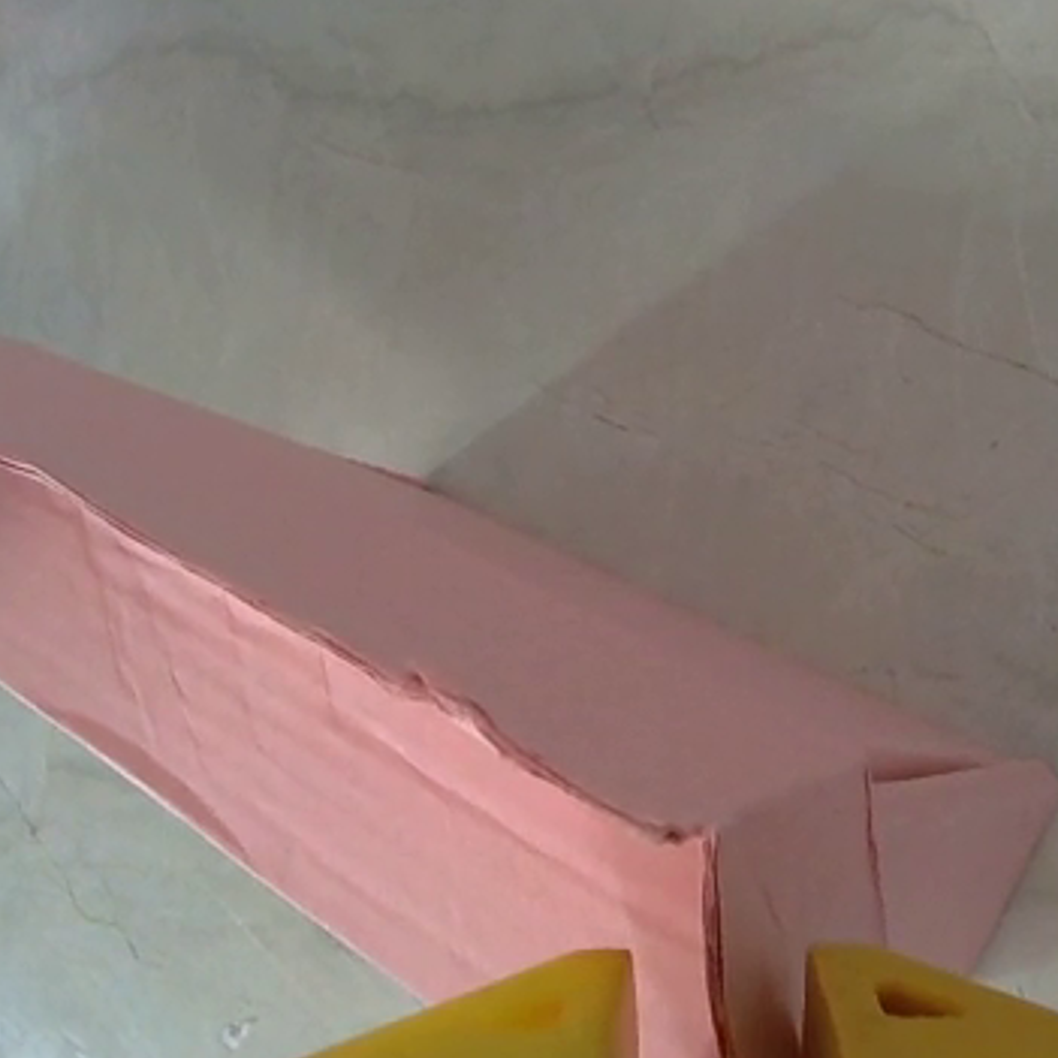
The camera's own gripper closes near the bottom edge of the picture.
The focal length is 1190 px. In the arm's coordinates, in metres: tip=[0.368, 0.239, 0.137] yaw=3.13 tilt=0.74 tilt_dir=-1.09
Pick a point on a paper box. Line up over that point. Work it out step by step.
Paper box: at (661, 782)
Going straight down, the gripper lands at: (716, 1014)
Offset right in the picture ≈ -0.002 m
Offset up in the picture ≈ 0.018 m
Picture right, in the arm's axes = (cos(yaw), sin(yaw)) = (cos(3.13), sin(3.13)) = (-1.000, 0.012)
Picture up, in the arm's axes = (-sin(yaw), cos(yaw)) = (-0.012, -1.000)
Move = offset right * picture right + offset up * picture up = -0.002 * (-1.000, 0.012) + 0.018 * (-0.012, -1.000) = (0.002, -0.018) m
New position = tip + move = (0.368, 0.239) + (0.002, -0.018) = (0.370, 0.221) m
Distance to move = sqrt(0.002^2 + (-0.018)^2) = 0.018 m
Lined up already (within 0.02 m)? 0.018 < 0.02, so yes
